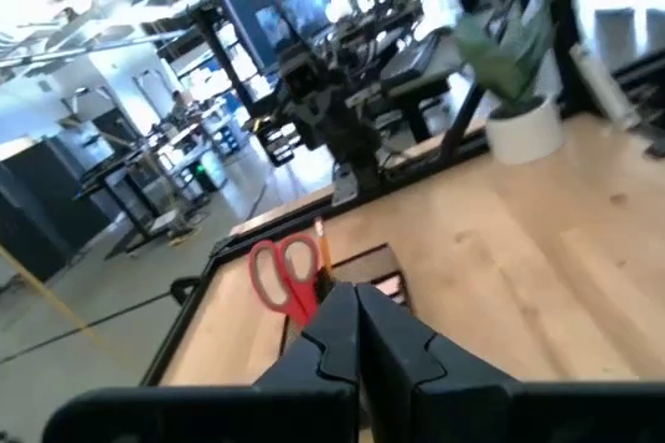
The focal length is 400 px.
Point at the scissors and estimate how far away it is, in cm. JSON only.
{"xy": [290, 300], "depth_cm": 37.4}
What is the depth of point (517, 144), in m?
0.57
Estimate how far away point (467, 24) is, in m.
0.53
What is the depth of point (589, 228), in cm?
42.0
